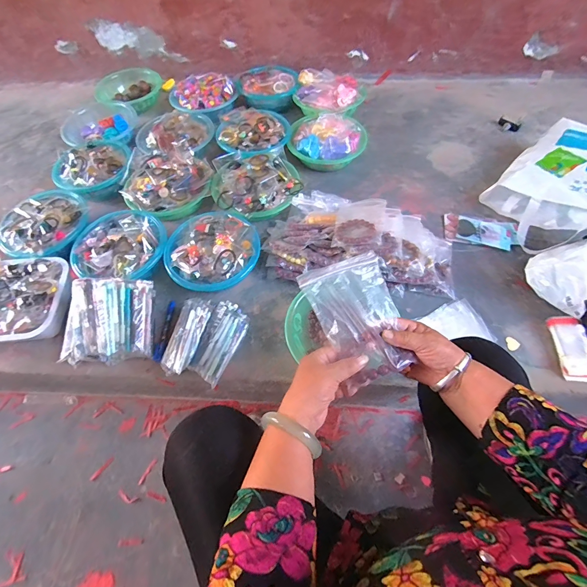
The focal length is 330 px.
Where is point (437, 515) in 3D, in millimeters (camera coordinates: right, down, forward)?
(163, 250, 370)

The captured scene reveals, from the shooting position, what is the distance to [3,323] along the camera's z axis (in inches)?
27.78

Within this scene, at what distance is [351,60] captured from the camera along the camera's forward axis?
1259mm

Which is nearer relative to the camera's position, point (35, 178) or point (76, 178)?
point (76, 178)

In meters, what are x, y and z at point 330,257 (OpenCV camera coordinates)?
(0.089, -0.087, 0.793)

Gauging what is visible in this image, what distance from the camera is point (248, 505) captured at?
12.38 inches

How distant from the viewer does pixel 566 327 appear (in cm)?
72.4

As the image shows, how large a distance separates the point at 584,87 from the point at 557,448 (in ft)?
5.093

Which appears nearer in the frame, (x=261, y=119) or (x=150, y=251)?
(x=150, y=251)

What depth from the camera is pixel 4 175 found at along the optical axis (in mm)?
1079

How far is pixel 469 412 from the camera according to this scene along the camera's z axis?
40.3cm

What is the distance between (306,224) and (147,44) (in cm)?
103.6

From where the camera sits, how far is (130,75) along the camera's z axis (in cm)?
126.2

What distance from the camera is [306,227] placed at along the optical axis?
827 millimetres

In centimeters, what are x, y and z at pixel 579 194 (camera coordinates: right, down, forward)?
(67.9, -23.5, 78.0)

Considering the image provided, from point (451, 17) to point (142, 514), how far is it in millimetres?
1775

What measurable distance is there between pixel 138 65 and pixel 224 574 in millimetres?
1629

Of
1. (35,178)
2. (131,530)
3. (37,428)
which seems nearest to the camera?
(131,530)

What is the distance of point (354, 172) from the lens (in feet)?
3.381

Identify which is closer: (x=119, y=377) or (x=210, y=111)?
(x=119, y=377)

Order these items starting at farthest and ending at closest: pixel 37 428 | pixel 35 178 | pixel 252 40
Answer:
1. pixel 252 40
2. pixel 35 178
3. pixel 37 428

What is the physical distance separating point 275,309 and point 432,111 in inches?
38.94

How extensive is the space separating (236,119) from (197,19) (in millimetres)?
450
